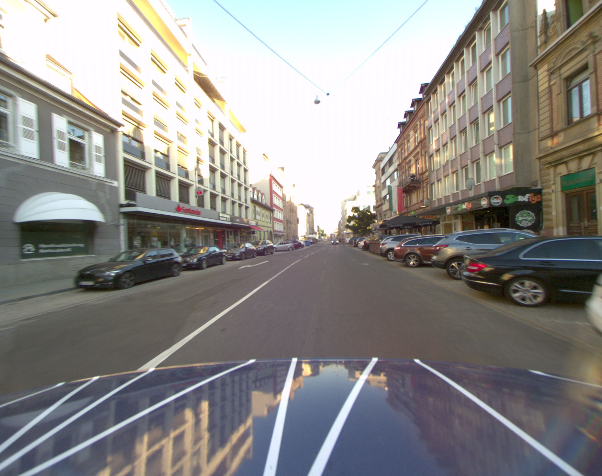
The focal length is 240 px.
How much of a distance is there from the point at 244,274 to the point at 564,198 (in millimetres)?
15852

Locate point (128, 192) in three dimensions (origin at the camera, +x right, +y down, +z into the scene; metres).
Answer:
(-10.88, -2.85, 14.62)

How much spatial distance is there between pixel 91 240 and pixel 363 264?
1474 cm

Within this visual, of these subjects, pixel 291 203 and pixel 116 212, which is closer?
pixel 116 212

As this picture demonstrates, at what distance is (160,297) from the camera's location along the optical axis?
290 inches

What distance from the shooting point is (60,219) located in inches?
370

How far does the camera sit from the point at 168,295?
298 inches

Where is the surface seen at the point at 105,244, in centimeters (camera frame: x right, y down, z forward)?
(-1059, 37, 1251)

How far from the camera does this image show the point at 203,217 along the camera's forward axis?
20635 millimetres

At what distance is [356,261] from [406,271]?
5142 mm

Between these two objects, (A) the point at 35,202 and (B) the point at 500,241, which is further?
(A) the point at 35,202

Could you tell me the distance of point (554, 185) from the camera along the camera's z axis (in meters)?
11.9

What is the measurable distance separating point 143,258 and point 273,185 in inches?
1755

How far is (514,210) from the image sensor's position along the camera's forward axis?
1306cm

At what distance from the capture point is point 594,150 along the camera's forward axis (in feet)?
32.7

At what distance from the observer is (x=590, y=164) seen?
408 inches

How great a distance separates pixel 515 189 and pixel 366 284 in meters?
12.2

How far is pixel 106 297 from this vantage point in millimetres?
7724

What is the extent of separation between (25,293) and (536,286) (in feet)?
47.8

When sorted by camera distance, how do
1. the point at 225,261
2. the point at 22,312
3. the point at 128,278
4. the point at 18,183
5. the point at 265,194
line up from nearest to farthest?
the point at 22,312, the point at 128,278, the point at 18,183, the point at 225,261, the point at 265,194

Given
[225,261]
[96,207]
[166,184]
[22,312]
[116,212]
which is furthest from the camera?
[166,184]

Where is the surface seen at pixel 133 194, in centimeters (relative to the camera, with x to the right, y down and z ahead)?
(-1090, -280, 1509)

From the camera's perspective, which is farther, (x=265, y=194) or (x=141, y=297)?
(x=265, y=194)
